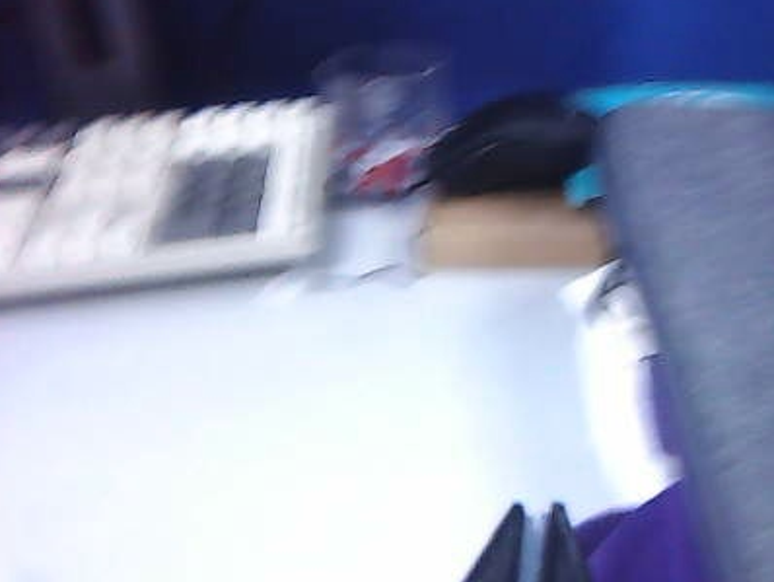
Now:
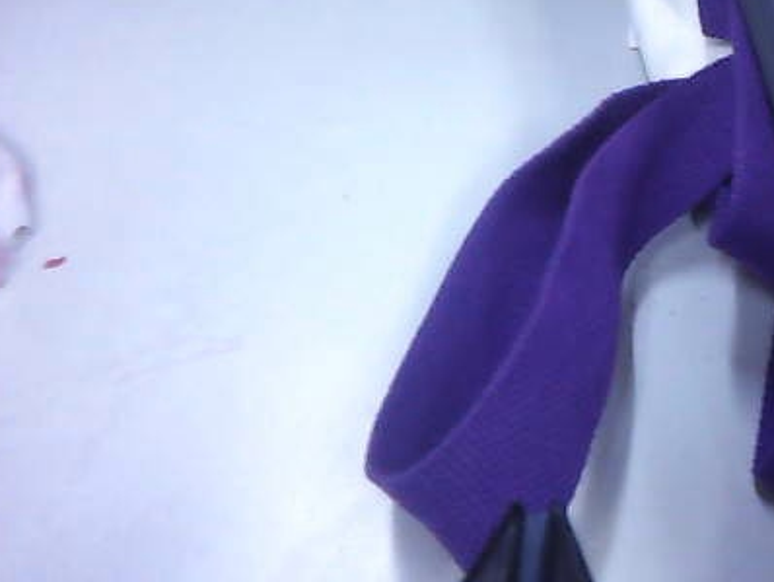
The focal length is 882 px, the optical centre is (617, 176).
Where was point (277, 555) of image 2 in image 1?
out of view
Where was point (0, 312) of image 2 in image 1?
out of view
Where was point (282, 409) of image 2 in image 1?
out of view
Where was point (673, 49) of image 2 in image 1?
[628, 458]
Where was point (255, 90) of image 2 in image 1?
[264, 518]
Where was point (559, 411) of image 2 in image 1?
out of view
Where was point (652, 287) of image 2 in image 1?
out of view
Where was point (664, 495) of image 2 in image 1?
out of view
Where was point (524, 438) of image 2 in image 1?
out of view
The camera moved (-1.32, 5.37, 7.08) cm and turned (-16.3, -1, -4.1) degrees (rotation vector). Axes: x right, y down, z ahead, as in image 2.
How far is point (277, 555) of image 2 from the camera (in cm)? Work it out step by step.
In image 1: out of view, so can't triangulate
Depth by eye ≈ 20.6 cm
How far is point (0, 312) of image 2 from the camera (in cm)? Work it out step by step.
In image 1: out of view, so can't triangulate
Depth by eye ≈ 24.9 cm
